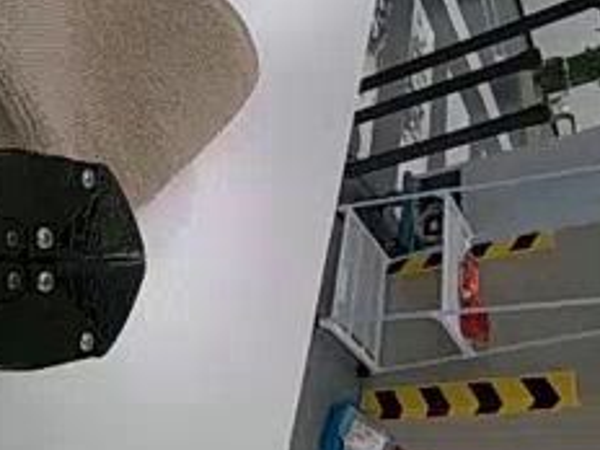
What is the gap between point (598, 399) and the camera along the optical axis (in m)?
1.741

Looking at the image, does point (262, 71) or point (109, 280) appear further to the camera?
point (262, 71)

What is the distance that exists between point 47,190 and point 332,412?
193.2cm

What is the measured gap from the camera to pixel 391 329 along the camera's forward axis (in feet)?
7.417

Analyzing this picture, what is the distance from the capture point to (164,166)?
0.313 meters

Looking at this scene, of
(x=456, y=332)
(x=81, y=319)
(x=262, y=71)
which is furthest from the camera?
(x=456, y=332)

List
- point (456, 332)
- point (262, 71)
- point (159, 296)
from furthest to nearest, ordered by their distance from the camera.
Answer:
point (456, 332)
point (262, 71)
point (159, 296)

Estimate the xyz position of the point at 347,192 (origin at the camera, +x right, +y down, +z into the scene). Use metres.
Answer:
(0.211, -0.138, 2.443)

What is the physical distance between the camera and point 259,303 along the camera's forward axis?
1.305 ft

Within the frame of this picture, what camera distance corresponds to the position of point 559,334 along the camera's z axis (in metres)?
1.872

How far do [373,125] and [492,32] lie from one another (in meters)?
1.100

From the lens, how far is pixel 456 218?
216.0cm

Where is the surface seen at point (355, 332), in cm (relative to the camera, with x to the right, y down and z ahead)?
(21.3, 40.7, 210.1)

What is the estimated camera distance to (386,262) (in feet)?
8.195

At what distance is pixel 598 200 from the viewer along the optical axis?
2.116m

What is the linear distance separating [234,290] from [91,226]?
195 millimetres

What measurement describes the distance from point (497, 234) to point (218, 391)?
2.150 m

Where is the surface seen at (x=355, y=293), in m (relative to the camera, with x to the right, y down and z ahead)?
(0.220, 0.269, 2.178)

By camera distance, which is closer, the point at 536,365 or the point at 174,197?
the point at 174,197

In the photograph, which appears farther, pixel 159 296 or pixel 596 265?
pixel 596 265

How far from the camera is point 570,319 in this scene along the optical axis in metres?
1.907

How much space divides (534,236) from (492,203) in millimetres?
254

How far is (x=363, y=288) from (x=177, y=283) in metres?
1.952
